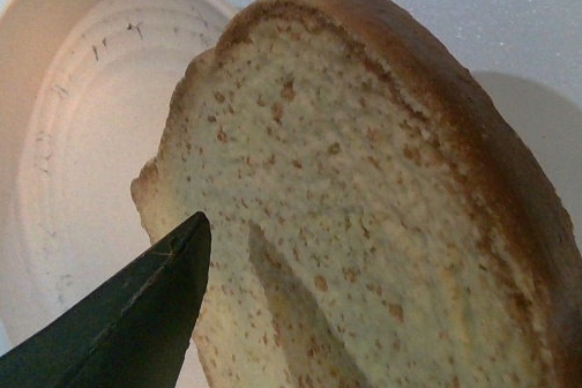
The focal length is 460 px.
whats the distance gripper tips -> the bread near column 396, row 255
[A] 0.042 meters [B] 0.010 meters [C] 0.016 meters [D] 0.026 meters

D

